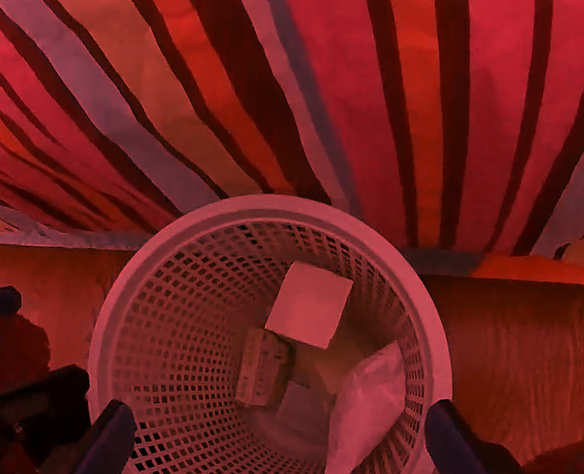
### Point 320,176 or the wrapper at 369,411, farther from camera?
the wrapper at 369,411

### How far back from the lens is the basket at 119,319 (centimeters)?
about 27.1 cm

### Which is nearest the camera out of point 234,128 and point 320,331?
point 234,128

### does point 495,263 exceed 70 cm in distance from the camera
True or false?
false

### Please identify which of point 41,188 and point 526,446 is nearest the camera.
point 41,188

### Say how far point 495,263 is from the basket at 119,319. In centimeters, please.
about 30.6 cm

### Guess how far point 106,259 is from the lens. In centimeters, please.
about 56.3 cm

